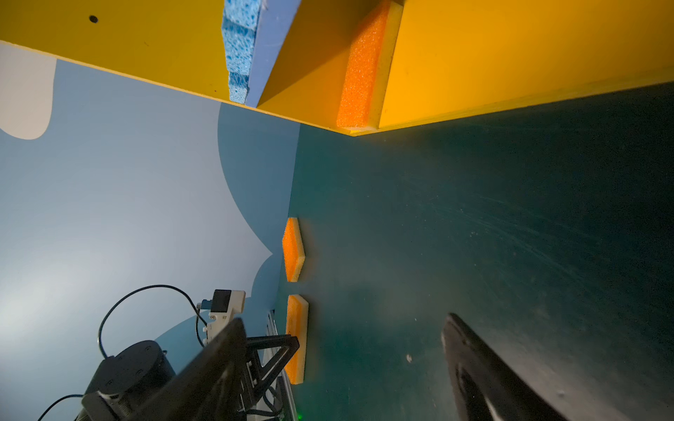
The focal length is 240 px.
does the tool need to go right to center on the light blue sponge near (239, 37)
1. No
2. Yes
1
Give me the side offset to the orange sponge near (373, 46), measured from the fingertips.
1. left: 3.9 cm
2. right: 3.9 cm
2
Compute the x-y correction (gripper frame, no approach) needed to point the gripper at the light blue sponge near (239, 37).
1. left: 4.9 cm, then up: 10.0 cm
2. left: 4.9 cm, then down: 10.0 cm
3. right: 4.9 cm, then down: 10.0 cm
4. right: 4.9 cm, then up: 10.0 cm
1
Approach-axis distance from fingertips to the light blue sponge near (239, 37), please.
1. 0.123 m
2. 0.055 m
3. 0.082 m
3
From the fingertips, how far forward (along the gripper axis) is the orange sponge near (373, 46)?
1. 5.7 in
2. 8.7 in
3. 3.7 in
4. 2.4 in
2
